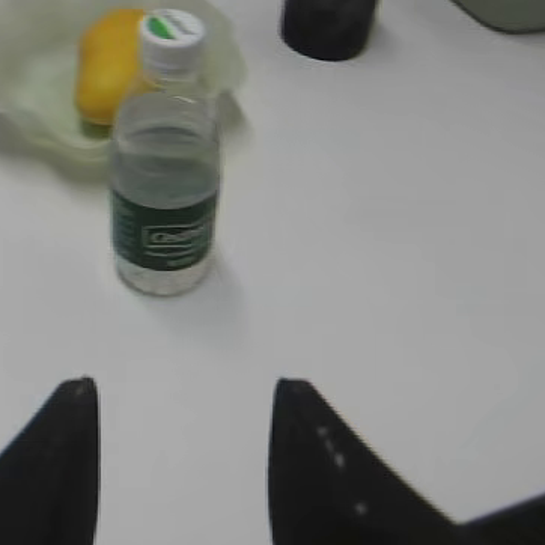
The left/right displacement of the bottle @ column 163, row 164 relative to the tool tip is 6 millimeters to the left.
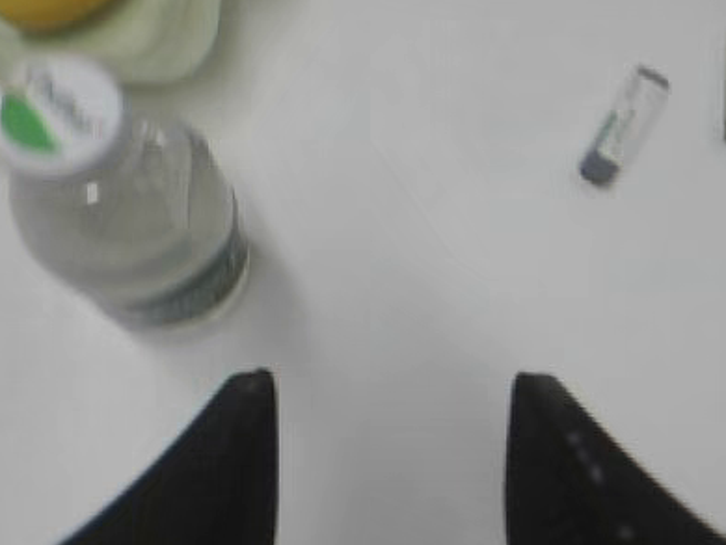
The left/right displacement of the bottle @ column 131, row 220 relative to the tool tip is 68 millimeters to the left.
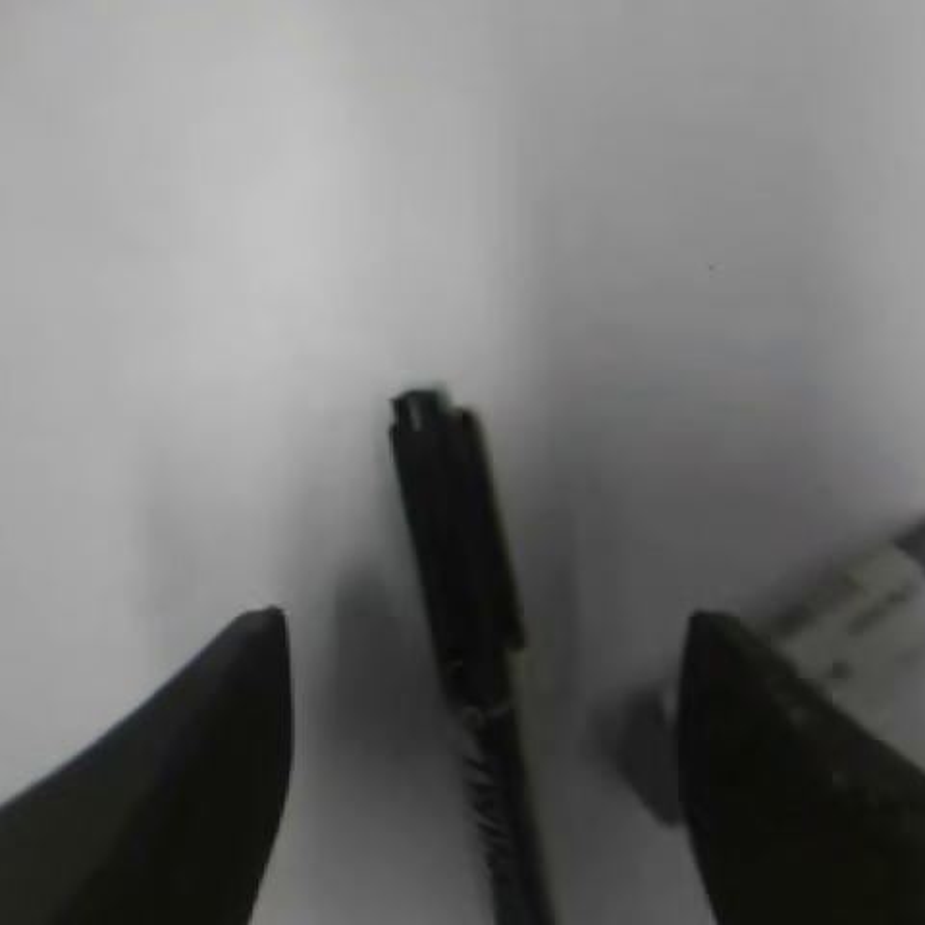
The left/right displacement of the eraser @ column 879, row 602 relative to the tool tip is 63 millimeters to the right.
